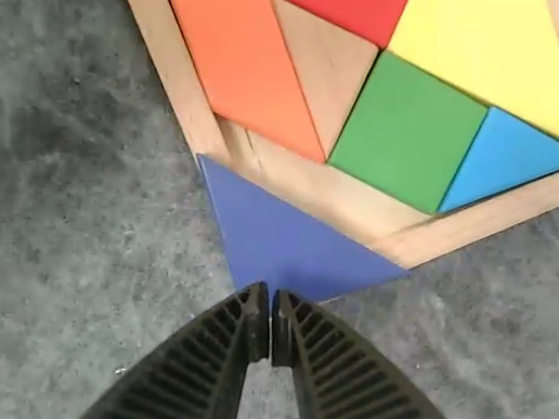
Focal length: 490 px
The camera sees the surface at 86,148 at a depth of 0.146 meters.
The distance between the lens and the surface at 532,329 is 0.156 meters.
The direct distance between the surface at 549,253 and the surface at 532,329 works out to 0.026 meters.
